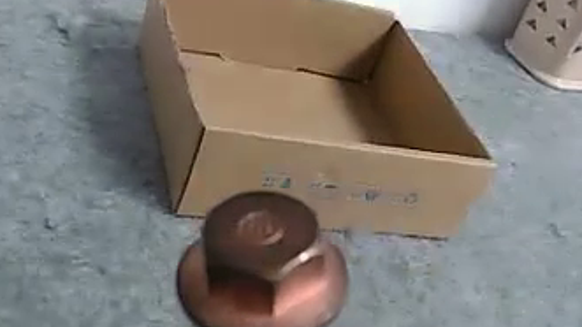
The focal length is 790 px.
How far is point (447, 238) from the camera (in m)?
0.438
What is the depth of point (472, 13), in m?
0.665
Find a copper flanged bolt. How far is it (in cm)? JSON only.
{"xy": [261, 278], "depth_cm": 9.8}
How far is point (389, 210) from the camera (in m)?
0.411
